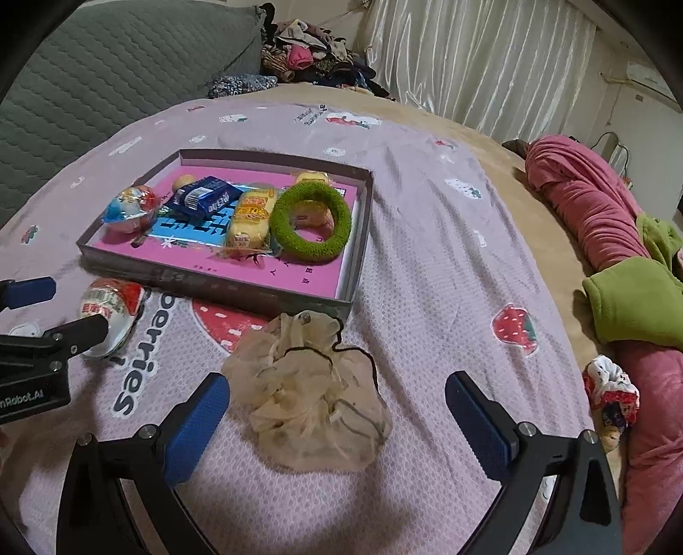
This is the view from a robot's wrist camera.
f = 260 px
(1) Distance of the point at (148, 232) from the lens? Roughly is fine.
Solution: Approximately 0.23 m
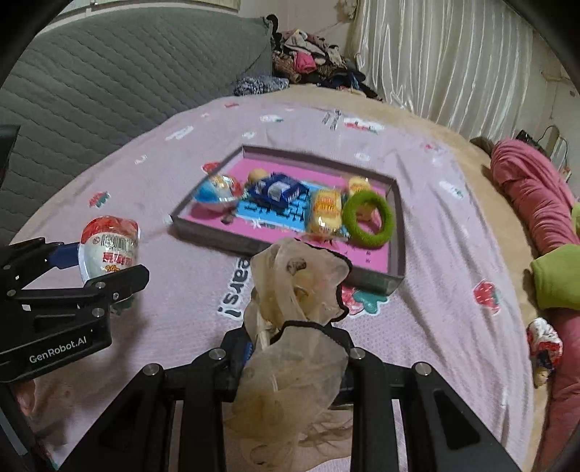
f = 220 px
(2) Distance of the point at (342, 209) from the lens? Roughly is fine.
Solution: Approximately 0.29 m
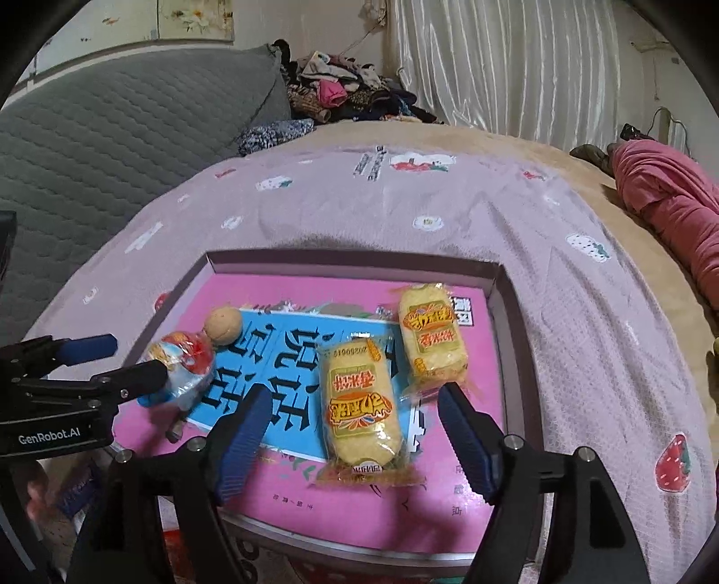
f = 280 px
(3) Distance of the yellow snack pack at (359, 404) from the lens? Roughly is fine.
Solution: Approximately 0.14 m
